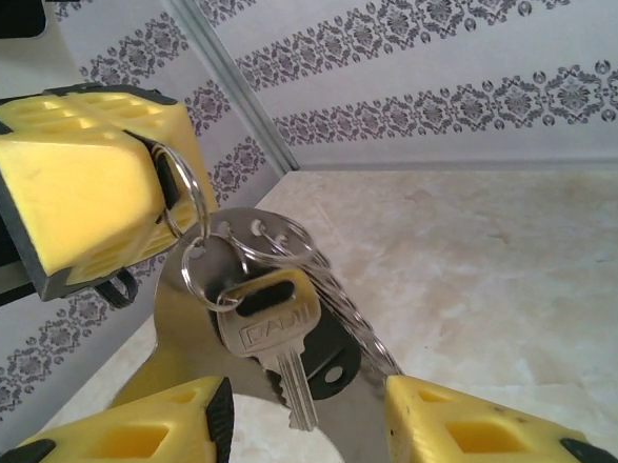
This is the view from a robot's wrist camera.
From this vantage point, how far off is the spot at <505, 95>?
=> 502mm or so.
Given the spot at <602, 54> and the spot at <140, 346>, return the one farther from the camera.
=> The spot at <140, 346> is the farther one.
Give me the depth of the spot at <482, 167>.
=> 568mm or so.
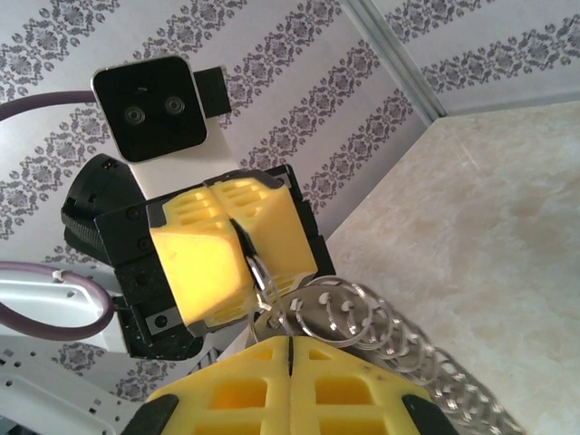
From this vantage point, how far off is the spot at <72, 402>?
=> 378mm or so.
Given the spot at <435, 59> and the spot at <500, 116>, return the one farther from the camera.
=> The spot at <435, 59> is the farther one.
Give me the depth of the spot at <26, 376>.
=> 360mm or so.
